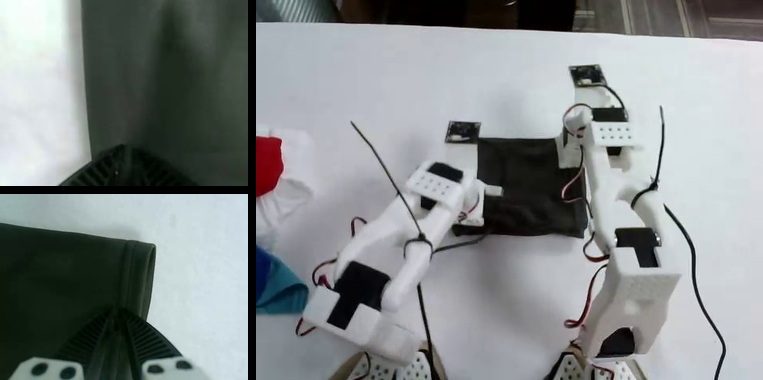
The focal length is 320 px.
(1) Tell me the distance from the viewpoint to the dark shirt seen at (236,80).
[A] 19.0 centimeters [B] 7.8 centimeters [C] 12.2 centimeters [D] 5.0 centimeters
Solution: C
(2) How far from the spot at (144,81) is the dark shirt seen at (236,80)?
[A] 3.5 centimeters [B] 1.8 centimeters [C] 7.0 centimeters [D] 13.9 centimeters
Solution: A
(3) Need depth of the spot at (8,73) from the camera.
[A] 26.8 centimeters [B] 12.4 centimeters
Solution: B
(4) How far away does the spot at (56,131) sit from the point where this was shot?
[A] 24.0 centimeters [B] 12.9 centimeters [C] 44.7 centimeters
Solution: B
(5) Camera distance of the spot at (84,155)?
[A] 24.8 centimeters [B] 13.2 centimeters
Solution: B
(6) At what distance from the camera does the spot at (144,81) appear?
[A] 12.2 centimeters [B] 8.4 centimeters
Solution: A
(7) Straight-line distance, the spot at (143,154) to the spot at (8,73)?
[A] 1.1 centimeters [B] 1.9 centimeters [C] 3.3 centimeters [D] 5.8 centimeters
Solution: D
